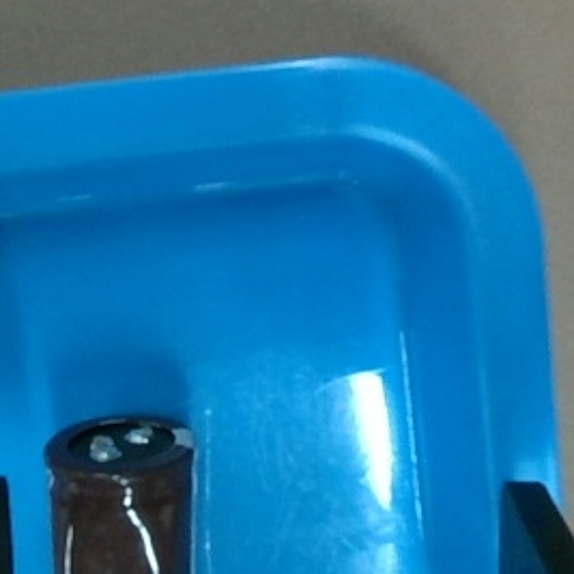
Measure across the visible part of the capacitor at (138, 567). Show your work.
Real size ~ 2.6 cm
Endpoints: (57, 568), (191, 567)
Size in the image = sqrt((191 - 57)**2 + (568 - 567)**2) = 134 px
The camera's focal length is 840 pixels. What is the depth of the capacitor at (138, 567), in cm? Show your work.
Depth = focal length * real size / size in the image = 840 * 2.6 / 134 = 16.3 cm
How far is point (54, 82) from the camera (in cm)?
17.4
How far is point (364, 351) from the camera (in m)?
0.18
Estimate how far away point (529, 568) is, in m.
0.13
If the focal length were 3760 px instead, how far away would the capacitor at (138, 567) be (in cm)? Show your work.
Depth = focal length * real size / size in the image = 3760 * 2.6 / 134 = 73.0 cm
